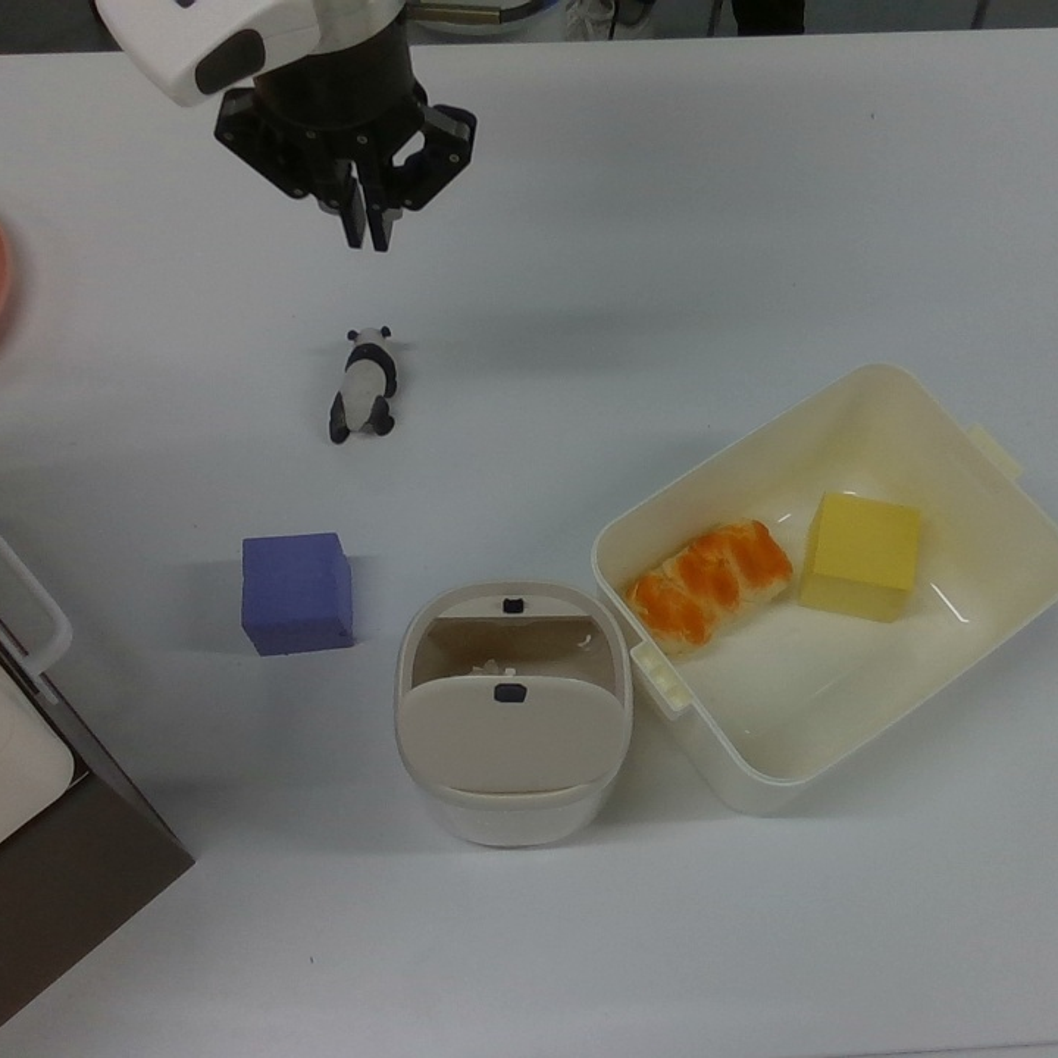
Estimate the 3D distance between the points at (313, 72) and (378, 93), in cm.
3.5
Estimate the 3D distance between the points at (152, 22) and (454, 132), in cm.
16.6
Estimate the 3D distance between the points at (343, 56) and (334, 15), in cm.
3.3
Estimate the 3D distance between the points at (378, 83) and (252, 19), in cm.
8.1
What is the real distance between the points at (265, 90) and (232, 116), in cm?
6.4
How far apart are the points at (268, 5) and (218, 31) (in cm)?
2.3
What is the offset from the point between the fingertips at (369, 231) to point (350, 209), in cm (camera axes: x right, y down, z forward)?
-0.6, -0.6, -2.6
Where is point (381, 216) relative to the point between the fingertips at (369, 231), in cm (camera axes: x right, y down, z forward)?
1.1, -0.1, -2.9
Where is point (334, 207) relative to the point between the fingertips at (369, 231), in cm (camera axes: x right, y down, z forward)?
-1.5, -0.6, -2.8
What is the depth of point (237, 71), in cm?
53.9
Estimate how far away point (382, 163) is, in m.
0.68
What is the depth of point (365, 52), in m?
0.57
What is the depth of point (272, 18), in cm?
52.5
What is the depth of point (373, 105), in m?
0.60
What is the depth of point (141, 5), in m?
0.53
